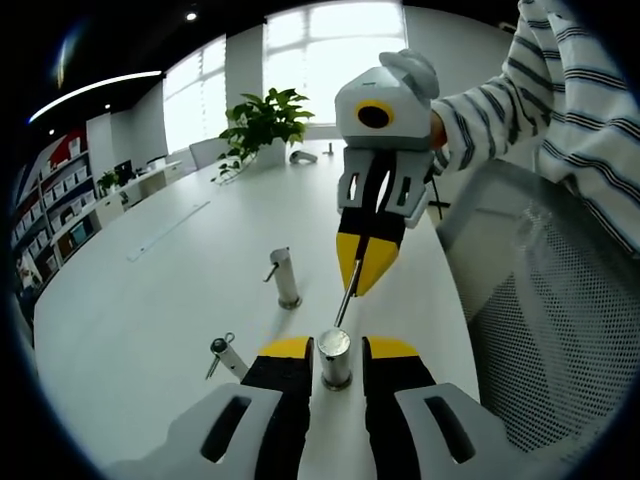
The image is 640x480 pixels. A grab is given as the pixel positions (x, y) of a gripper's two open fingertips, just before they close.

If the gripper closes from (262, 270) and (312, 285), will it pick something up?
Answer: Yes

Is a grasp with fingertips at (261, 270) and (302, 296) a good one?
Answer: Yes

